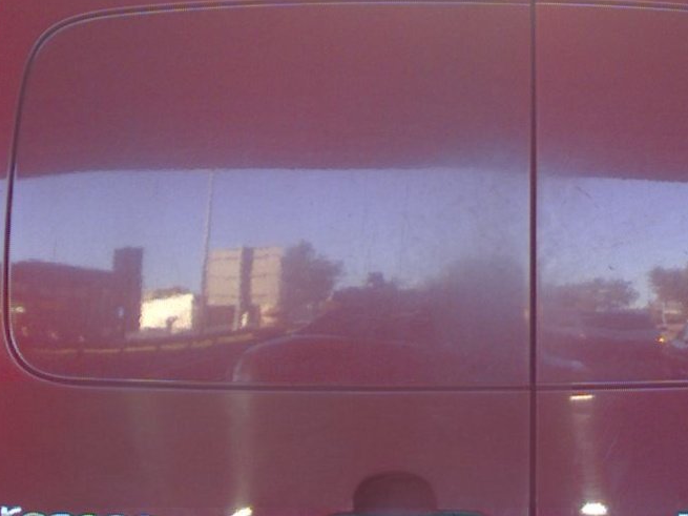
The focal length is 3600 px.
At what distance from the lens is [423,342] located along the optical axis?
5.07m

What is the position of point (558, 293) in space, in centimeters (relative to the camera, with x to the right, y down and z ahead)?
(30, 5, 508)

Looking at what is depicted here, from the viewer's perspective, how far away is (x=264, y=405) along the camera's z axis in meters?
5.10

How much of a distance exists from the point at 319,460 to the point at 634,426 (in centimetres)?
45

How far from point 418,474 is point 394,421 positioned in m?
0.09

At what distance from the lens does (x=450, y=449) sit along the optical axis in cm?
507

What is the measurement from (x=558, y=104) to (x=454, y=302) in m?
0.32

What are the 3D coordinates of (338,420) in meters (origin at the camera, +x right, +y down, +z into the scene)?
(-0.01, 0.23, 5.08)

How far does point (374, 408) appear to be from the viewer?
5097mm

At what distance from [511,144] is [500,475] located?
465mm

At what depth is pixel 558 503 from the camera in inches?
199

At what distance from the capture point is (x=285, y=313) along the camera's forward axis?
5.07m

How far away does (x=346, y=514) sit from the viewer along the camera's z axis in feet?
16.7

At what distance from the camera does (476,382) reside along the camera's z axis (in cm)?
507

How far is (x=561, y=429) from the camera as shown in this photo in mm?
5060

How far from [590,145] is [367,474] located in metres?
0.56

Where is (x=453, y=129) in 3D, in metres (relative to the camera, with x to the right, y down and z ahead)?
(0.15, -0.18, 5.08)

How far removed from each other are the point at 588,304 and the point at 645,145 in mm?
237
